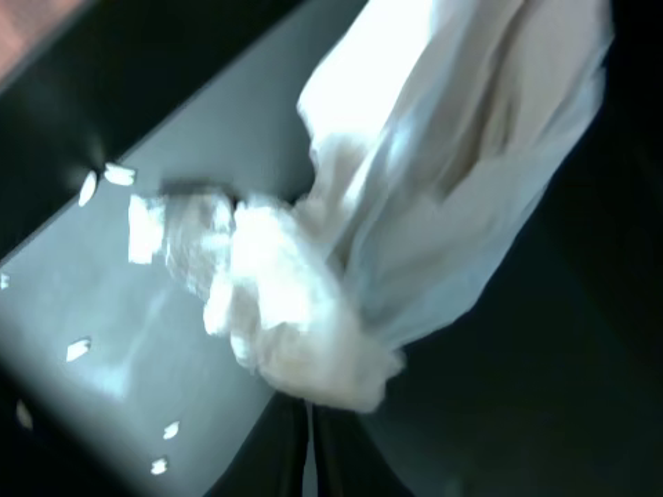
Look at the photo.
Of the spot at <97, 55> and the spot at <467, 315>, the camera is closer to the spot at <97, 55>.
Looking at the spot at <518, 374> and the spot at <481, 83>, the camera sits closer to the spot at <481, 83>.
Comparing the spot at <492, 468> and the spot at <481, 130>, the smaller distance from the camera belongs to the spot at <481, 130>.
